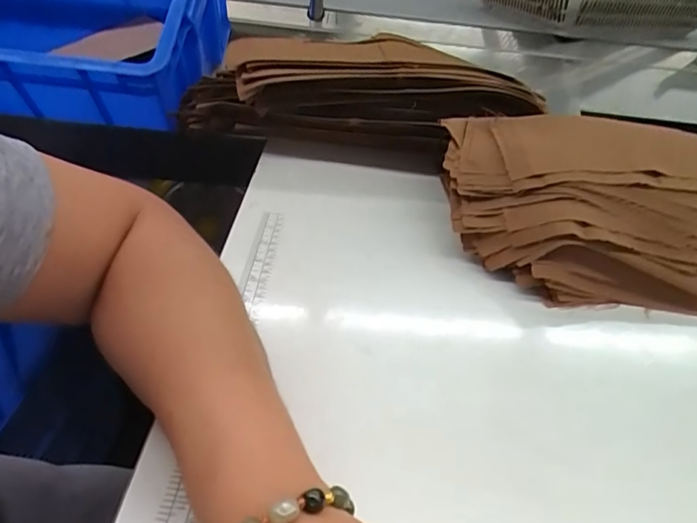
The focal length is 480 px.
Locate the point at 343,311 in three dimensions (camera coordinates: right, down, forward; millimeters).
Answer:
(-6, 60, 576)

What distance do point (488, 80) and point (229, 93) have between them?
0.291 meters

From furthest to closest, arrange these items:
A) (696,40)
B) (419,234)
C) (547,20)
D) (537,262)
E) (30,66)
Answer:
(696,40)
(547,20)
(30,66)
(419,234)
(537,262)

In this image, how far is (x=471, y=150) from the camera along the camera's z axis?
0.457 metres

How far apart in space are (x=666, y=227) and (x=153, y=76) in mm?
531

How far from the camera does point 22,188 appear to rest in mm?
238

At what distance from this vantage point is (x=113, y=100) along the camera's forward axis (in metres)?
0.562

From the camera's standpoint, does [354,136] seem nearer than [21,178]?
No

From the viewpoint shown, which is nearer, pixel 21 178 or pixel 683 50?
pixel 21 178

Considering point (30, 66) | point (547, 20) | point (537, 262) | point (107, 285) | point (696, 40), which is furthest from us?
point (696, 40)

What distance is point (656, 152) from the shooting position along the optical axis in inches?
16.22

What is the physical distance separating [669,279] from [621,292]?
0.133ft

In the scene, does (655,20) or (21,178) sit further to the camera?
(655,20)

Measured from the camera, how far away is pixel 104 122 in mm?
593

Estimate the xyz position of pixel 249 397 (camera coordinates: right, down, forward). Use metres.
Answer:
(-0.050, 0.069, 0.242)

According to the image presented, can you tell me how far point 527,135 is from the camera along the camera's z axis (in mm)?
461

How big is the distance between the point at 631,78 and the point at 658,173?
66.3cm

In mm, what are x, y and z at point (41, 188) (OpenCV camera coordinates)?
(-160, -38, 248)

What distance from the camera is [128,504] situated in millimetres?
245

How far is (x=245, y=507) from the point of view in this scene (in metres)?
0.197

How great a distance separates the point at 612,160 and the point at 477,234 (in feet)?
0.422

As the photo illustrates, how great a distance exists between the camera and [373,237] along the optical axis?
1.637ft

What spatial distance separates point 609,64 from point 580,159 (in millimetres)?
654
